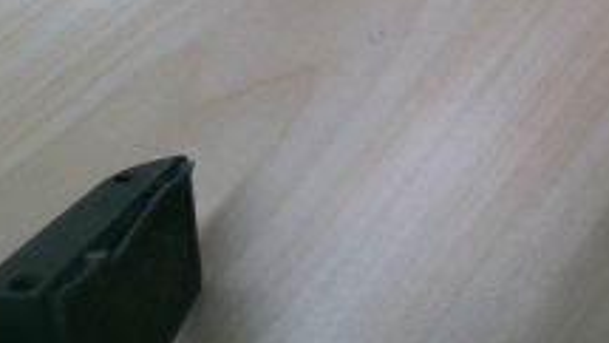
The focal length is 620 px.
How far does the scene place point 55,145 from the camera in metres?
0.12

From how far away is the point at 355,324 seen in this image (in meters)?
0.10

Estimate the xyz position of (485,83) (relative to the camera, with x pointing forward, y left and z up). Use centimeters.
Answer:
(11.6, -3.5, 1.7)

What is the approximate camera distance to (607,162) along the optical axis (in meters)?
0.11

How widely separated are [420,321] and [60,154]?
7.4 cm

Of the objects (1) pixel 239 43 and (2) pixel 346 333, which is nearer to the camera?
(2) pixel 346 333

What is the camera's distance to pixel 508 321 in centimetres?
9.9

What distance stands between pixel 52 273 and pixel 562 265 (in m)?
0.08

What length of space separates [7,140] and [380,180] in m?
0.07

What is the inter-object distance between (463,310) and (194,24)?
3.09 inches

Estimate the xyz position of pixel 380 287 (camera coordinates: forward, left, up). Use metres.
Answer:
(0.104, -0.013, -0.020)

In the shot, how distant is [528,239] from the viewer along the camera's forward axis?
0.10 m

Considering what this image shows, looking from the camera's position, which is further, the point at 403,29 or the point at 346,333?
the point at 403,29

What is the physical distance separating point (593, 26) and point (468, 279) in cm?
5.8

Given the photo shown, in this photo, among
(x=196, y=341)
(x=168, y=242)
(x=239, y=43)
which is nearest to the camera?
(x=168, y=242)

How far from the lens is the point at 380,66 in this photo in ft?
0.40

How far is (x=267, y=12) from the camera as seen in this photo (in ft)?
0.42

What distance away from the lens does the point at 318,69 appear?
122 mm

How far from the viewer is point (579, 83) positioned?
11.3 cm

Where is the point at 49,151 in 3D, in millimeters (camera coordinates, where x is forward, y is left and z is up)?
(123, 47, 4)

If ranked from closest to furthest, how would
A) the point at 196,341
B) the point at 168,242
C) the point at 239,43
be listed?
the point at 168,242 < the point at 196,341 < the point at 239,43

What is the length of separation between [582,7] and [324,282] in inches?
3.00

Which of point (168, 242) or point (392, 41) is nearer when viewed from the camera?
point (168, 242)
